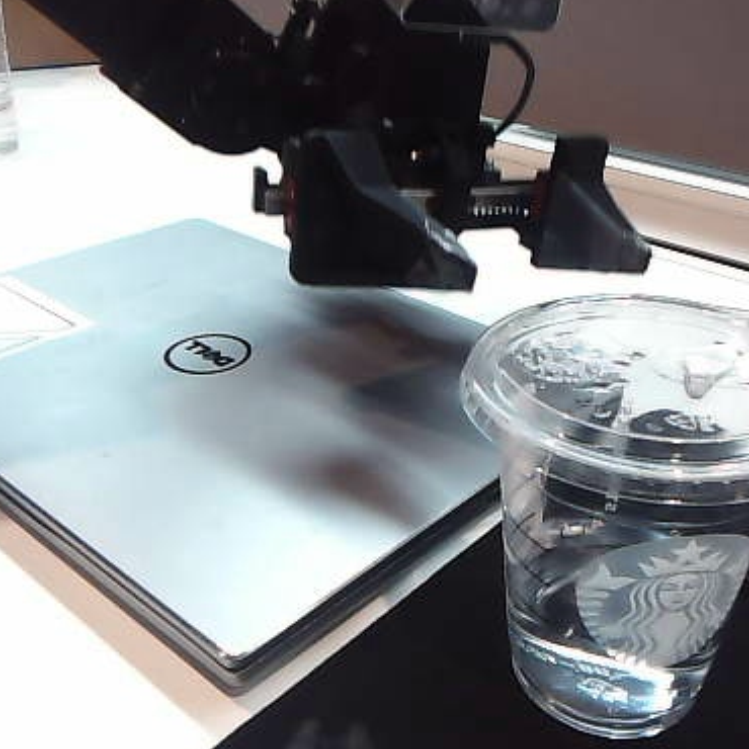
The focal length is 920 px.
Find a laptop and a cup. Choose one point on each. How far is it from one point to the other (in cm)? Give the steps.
Laptop: at (171, 450), depth ~ 36.5 cm
Cup: at (644, 511), depth ~ 21.6 cm
Gap across the image ~ 15.2 cm
Depth gap = 36.5 - 21.6 = 14.9 cm
Distance = sqrt(gap across the image**2 + depth gap**2) = sqrt(15.2**2 + 14.9**2) = 21.3 cm
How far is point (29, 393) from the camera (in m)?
0.401
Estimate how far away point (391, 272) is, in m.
0.340
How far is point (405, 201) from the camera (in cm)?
34.1
